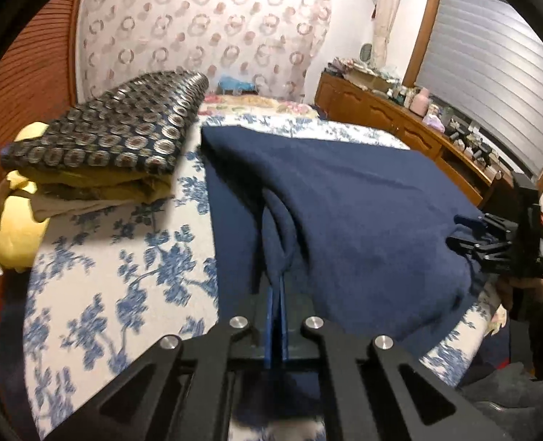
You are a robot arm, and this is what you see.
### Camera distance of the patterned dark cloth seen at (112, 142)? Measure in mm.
about 134 millimetres

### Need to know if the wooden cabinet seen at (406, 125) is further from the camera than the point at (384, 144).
yes

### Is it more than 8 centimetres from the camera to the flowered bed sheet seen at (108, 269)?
yes

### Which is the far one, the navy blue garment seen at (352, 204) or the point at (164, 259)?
the navy blue garment seen at (352, 204)

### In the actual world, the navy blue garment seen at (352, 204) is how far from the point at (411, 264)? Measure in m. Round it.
about 0.09 metres

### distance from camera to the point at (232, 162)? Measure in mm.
about 237 millimetres

